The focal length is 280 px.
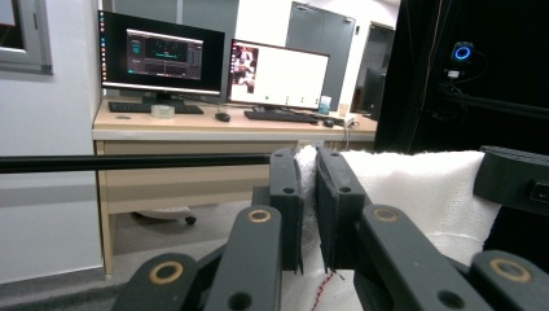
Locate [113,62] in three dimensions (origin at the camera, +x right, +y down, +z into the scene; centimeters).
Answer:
(-79.2, -45.5, 136.7)

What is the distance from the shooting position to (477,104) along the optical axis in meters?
1.22

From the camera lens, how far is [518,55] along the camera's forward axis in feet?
3.68

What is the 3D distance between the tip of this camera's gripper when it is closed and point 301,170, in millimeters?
15

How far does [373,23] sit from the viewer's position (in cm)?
521.5

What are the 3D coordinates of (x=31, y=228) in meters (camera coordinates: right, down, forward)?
(-0.947, 0.284, 1.086)

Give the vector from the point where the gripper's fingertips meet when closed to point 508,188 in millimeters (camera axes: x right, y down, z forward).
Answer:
(101, 8, 19)

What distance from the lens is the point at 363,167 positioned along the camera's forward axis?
0.401 feet

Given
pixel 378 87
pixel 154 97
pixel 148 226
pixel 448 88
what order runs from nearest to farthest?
pixel 448 88
pixel 154 97
pixel 148 226
pixel 378 87

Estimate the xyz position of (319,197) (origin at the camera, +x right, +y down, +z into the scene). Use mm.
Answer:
(15, 14, 94)

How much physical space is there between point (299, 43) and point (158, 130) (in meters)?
4.03

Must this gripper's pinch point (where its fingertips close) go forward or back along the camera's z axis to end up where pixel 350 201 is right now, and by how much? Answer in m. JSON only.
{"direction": "back", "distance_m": 0.037}

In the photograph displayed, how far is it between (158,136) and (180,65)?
1.743ft

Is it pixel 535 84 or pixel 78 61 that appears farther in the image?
pixel 535 84

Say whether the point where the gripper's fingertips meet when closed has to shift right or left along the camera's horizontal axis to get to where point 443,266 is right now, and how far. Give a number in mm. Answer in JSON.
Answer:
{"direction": "right", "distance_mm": 22}

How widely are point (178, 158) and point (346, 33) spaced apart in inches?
193.10

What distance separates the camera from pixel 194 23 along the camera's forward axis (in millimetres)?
1691

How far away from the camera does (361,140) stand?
1.72 m

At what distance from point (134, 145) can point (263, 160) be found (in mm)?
542

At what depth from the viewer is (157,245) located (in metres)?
1.56

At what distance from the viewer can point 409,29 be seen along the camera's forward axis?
47.99 inches

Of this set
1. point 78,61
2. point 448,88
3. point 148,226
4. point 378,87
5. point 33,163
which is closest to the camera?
point 33,163

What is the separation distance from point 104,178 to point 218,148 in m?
0.49

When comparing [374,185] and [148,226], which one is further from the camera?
[148,226]

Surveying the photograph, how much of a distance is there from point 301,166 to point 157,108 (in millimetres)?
1292

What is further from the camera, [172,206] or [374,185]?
[172,206]

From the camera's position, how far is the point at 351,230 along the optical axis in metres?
0.08
